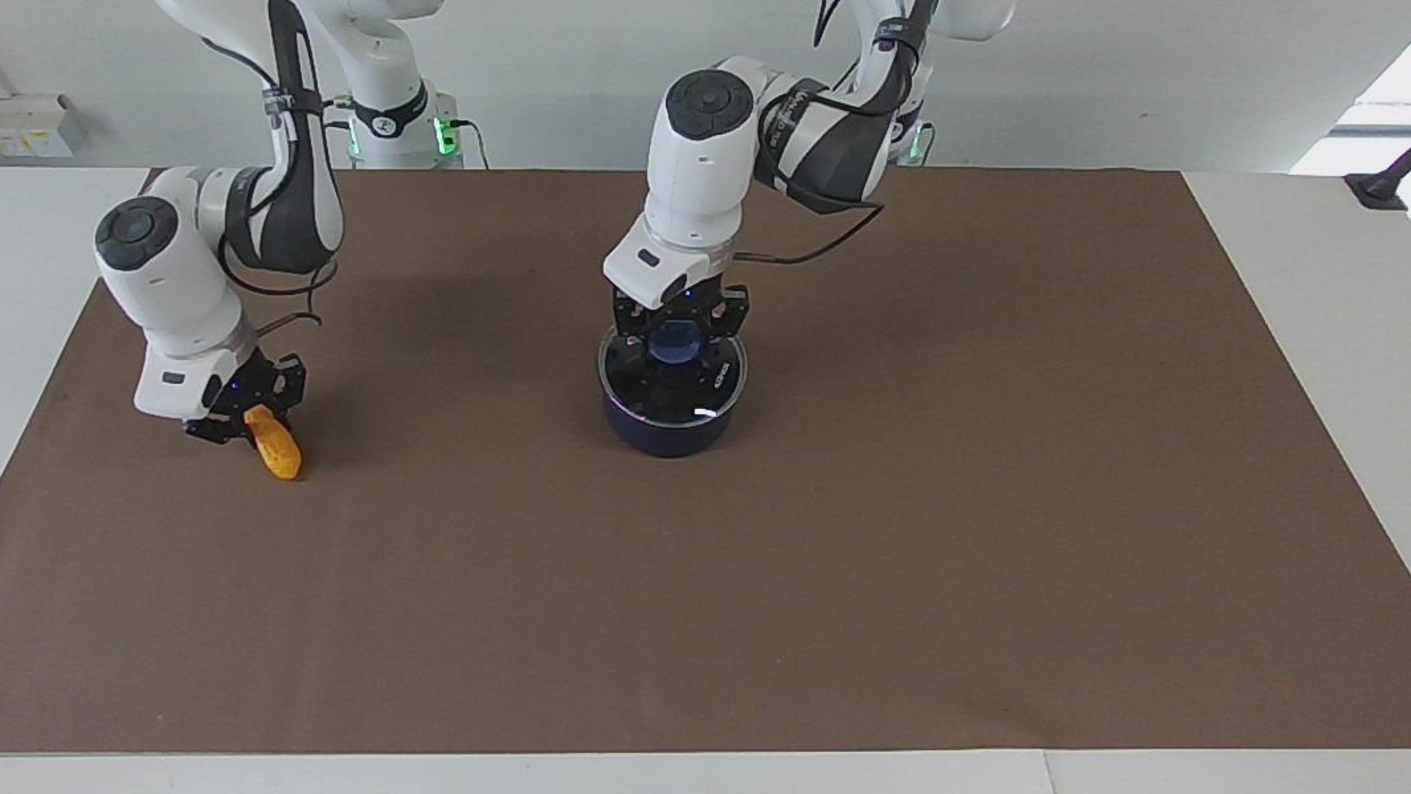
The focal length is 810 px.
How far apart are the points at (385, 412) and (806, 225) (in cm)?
64.1
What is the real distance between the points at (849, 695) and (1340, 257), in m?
1.002
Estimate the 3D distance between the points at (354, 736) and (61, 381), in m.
0.591
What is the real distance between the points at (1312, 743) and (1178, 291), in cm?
56.4
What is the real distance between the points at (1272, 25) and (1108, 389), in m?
1.350
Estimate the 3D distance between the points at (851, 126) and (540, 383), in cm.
51.9
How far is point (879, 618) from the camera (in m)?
0.856
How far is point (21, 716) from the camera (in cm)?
78.8
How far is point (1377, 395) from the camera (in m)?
1.035
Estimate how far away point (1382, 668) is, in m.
0.836
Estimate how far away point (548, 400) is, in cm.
100.5
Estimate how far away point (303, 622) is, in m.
0.843
